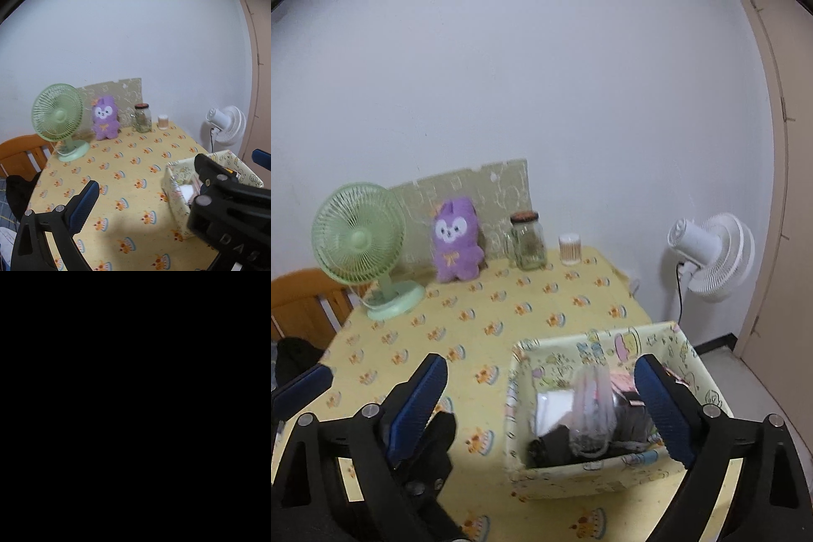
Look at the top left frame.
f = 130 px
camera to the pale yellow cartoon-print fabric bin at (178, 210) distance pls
That's 19.4 cm.

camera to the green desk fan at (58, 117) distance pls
That's 38.9 cm.

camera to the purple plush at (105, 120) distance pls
That's 61.6 cm.

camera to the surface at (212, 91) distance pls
That's 76.9 cm.

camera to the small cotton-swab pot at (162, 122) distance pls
That's 66.3 cm.

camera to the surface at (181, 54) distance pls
That's 63.2 cm.

